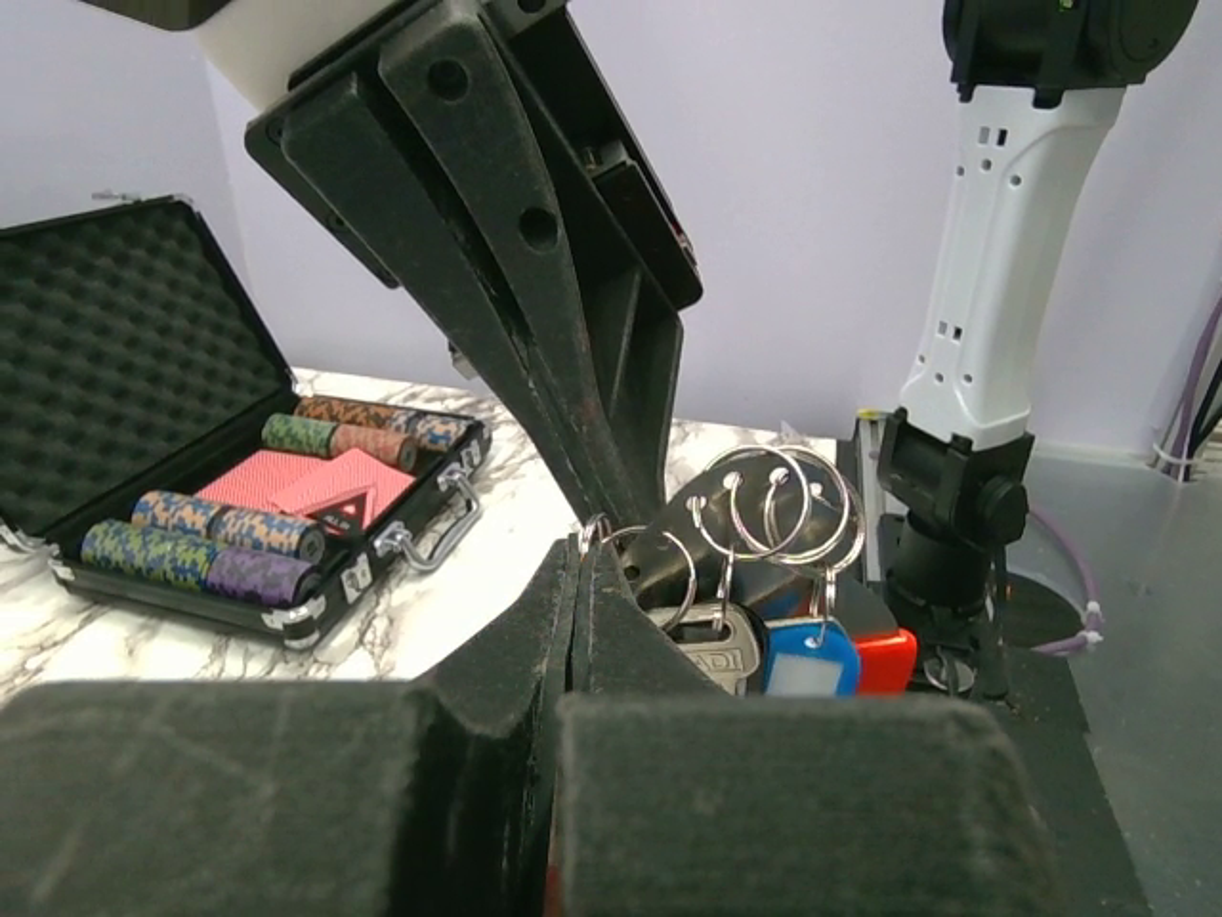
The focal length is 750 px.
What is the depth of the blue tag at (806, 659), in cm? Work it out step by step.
Actual span ~ 1.9 cm
Edges: (768, 659), (858, 659)
Span in the image = 858 - 768 = 90 px
Depth = focal length * actual span / span in the image = 750 * 1.9 / 90 = 15.8 cm
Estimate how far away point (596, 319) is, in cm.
18.4
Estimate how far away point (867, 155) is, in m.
0.68
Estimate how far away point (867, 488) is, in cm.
69.2
